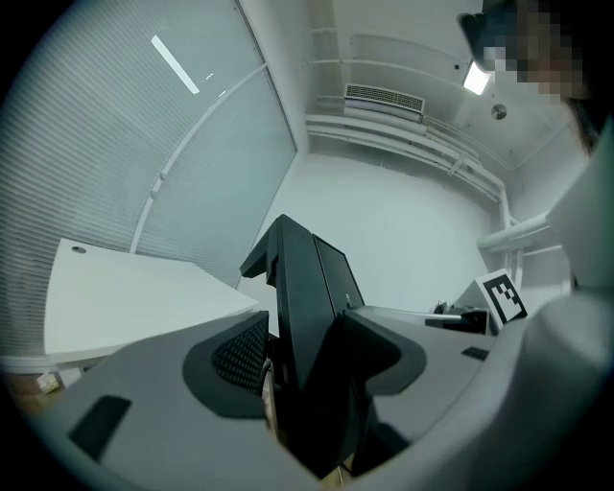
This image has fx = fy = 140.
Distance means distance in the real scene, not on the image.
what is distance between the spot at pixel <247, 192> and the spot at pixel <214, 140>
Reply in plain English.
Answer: The 3D distance between the spot at pixel <247, 192> and the spot at pixel <214, 140> comes to 0.51 m.
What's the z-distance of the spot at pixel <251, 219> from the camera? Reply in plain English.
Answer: The range from the camera to the spot at pixel <251, 219> is 1.35 m.
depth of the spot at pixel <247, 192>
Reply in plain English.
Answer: The camera sees the spot at pixel <247, 192> at a depth of 1.16 m.
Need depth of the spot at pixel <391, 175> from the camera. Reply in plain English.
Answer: The estimated depth of the spot at pixel <391, 175> from the camera is 1.63 m.
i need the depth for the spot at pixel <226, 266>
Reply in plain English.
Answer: The spot at pixel <226, 266> is at a depth of 1.21 m.
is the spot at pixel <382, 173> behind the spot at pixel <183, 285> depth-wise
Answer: Yes.
